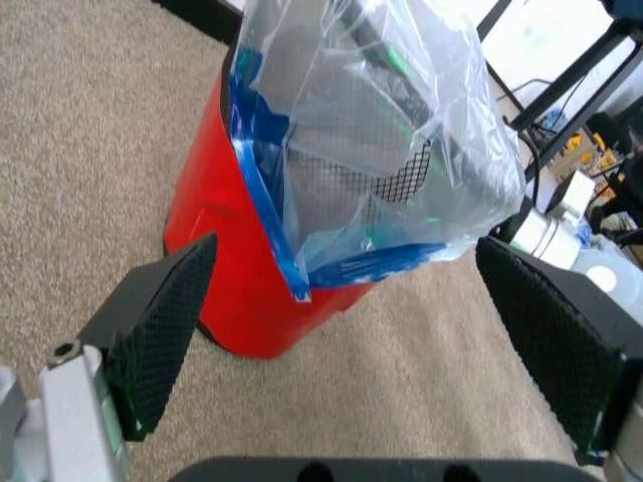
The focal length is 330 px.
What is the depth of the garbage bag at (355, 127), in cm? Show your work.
Physical size ≈ 13.2 cm
Edges: (239, 161), (489, 90)
Size in the image = √((489 − 239)² + (161 − 90)²) = 260 px
Depth = focal length × physical size / size in the image = 330 × 13.2 / 260 = 16.8 cm
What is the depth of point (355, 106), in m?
0.151
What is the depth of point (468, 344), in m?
0.653
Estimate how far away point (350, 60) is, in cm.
14.4
